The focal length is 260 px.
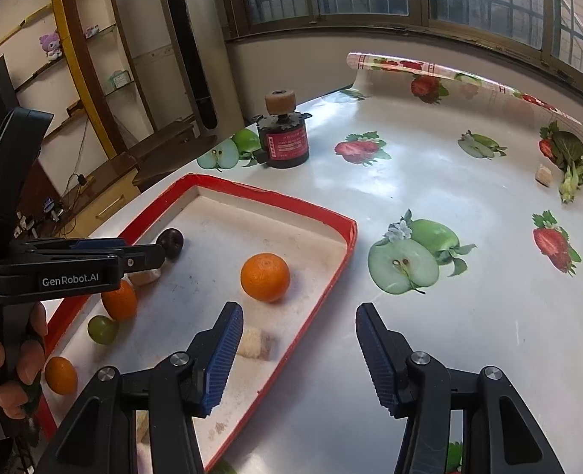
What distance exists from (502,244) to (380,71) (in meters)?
0.411

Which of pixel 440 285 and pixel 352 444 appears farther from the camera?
pixel 440 285

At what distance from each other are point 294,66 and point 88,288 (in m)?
1.706

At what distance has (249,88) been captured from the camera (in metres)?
1.786

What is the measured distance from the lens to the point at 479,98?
0.329 meters

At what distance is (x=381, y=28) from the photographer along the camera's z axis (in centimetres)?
89.8

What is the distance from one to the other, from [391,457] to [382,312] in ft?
0.334

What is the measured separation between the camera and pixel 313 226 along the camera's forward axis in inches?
8.75

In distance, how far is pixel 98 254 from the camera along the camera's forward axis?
0.118m

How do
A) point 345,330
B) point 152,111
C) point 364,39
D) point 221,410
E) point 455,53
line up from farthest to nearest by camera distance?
point 152,111
point 364,39
point 455,53
point 345,330
point 221,410

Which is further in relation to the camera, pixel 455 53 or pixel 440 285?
pixel 455 53

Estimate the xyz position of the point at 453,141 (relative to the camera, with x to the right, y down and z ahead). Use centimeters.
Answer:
(23.5, -14.0, 31.3)

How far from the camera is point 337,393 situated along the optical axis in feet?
0.460

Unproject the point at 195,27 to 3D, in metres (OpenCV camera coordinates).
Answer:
(-0.622, -1.348, 1.201)

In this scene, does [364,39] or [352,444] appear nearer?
[352,444]

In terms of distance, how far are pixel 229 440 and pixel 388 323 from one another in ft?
0.415

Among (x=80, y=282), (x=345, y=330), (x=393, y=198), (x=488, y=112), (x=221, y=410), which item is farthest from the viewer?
(x=488, y=112)

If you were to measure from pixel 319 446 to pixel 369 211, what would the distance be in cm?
20.1

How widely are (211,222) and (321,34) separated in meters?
1.430

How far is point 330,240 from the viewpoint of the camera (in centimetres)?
21.9

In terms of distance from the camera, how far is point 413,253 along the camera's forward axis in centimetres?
20.1

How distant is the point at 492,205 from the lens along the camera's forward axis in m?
0.220

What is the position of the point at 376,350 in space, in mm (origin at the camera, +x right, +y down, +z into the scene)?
(31, 41, 85)
